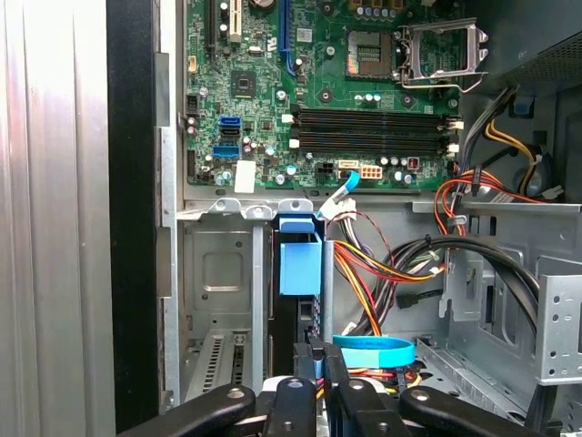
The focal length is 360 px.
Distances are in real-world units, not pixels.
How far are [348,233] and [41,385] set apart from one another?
1.022 ft

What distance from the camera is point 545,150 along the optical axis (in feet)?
1.146

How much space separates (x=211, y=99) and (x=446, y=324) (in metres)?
0.310

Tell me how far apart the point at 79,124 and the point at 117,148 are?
0.675 ft

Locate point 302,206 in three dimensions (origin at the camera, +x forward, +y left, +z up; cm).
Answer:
(17.7, -0.6, 0.8)

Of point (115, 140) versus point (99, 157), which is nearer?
point (115, 140)

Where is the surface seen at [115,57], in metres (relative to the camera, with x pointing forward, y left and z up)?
(0.149, 0.073, 0.069)

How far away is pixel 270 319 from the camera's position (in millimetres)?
185

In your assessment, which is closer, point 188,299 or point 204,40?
point 204,40

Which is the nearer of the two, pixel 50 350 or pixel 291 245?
pixel 291 245

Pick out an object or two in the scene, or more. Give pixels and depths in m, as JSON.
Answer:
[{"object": "disk", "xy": [300, 264], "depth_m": 0.181}]

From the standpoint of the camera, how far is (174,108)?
162 millimetres

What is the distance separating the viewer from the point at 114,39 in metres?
0.148

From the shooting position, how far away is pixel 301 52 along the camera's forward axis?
12.36 inches

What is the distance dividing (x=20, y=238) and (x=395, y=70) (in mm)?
366

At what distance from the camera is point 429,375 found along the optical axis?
292 millimetres

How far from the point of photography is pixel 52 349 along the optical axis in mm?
324

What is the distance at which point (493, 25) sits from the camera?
0.295m
